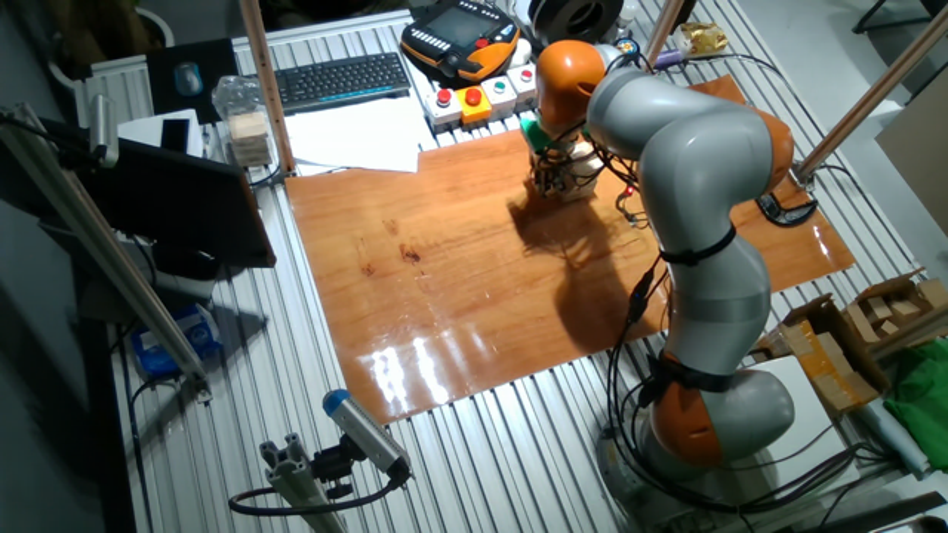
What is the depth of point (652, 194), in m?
0.893
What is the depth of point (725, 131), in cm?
86.5
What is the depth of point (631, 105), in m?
1.011
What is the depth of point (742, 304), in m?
0.915
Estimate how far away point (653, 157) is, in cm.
88.2
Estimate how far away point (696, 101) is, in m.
0.979
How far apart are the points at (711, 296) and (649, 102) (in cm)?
30.3
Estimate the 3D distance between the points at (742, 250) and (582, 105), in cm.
43.4
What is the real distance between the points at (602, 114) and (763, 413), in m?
0.507
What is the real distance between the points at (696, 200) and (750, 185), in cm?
7.9
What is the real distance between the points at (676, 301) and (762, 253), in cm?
13.3
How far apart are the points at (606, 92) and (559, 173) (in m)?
0.401
